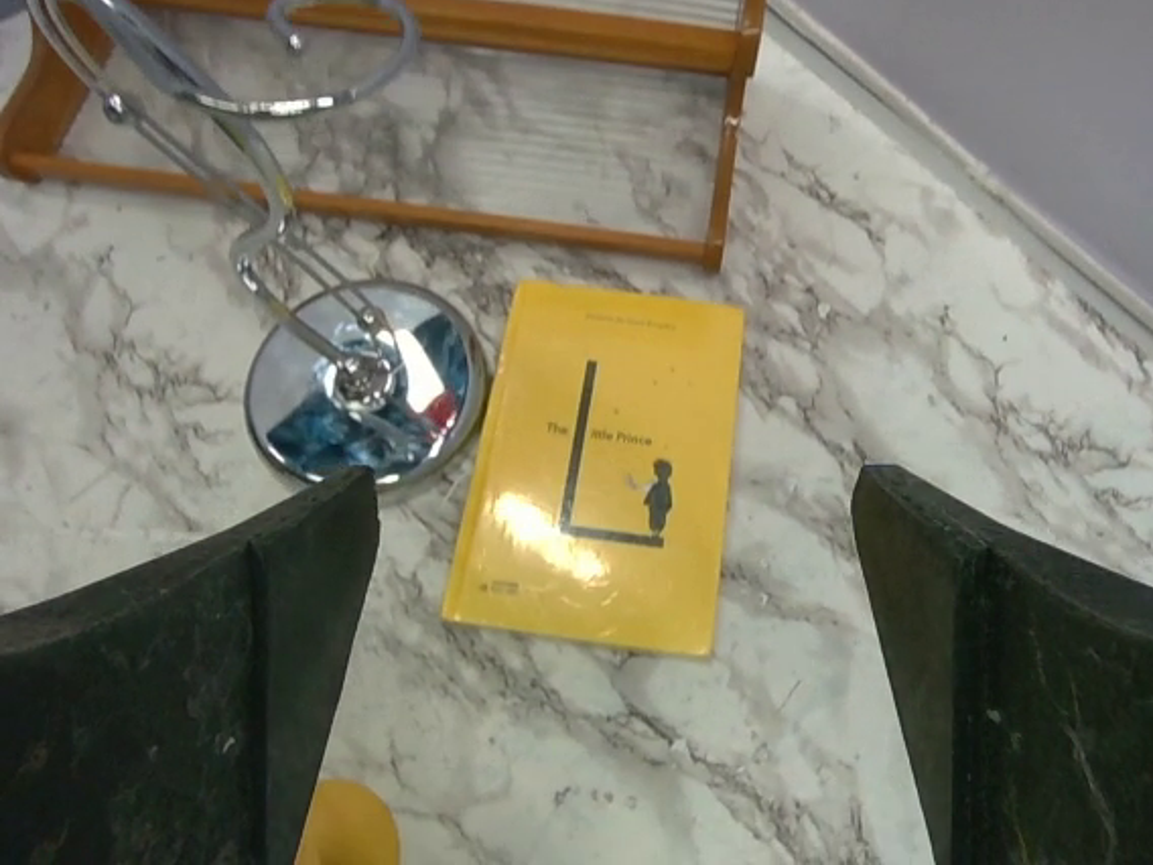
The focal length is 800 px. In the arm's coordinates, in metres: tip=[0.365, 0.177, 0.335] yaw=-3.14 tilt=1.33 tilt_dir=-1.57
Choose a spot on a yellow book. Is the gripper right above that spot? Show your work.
Yellow book: pixel (599, 459)
Spot straight below the gripper: (612, 667)
Offset right in the image ≈ -0.010 m
Offset up in the image ≈ 0.114 m
Image right, in the arm's axes = (cos(yaw), sin(yaw)) = (cos(-3.14), sin(-3.14)) = (-1.000, -0.002)
Image up, in the arm's axes = (-sin(yaw), cos(yaw)) = (0.002, -1.000)
Move = offset right * image right + offset up * image up = -0.010 * (-1.000, -0.002) + 0.114 * (0.002, -1.000) = (0.010, -0.114) m
Goal = tip + move = (0.365, 0.177) + (0.010, -0.114) = (0.375, 0.063) m
Length of the move = sqrt(0.010^2 + (-0.114)^2) = 0.114 m
Lined up (within 0.02 m)? 0.114 >= 0.02, so no
